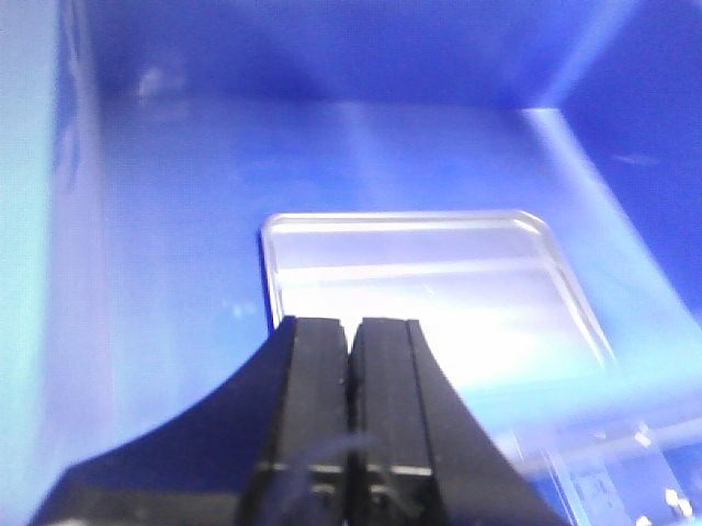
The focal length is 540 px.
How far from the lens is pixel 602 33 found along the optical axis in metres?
0.491

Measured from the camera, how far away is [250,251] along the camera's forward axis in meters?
0.377

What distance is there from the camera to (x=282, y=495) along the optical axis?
6.7 cm

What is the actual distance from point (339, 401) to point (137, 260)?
295 millimetres

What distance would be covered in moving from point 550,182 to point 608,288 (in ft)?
0.367

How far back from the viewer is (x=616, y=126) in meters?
0.500

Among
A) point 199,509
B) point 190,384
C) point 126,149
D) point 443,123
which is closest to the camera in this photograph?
point 199,509

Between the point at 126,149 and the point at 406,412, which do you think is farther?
the point at 126,149

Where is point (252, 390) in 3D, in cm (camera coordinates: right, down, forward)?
(-1.3, 2.3, 8.4)

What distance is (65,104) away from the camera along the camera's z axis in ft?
0.748

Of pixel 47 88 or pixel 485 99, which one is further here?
pixel 485 99

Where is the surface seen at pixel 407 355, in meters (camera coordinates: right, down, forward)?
(0.013, 0.021, 0.099)

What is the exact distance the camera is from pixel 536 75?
1.718 feet

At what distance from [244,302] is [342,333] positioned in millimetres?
253

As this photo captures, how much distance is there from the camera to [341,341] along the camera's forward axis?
0.341 feet

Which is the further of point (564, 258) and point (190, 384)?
point (564, 258)

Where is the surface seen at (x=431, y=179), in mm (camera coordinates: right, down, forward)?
(80, -52, 468)

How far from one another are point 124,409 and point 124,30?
25.5 cm

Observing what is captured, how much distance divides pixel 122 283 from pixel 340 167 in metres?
0.197

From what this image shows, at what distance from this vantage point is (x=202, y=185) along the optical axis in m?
0.397

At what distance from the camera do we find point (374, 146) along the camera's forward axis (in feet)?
1.555

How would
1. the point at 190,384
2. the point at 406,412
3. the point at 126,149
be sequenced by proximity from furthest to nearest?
the point at 126,149 > the point at 190,384 > the point at 406,412

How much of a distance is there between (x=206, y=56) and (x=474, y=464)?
0.401m
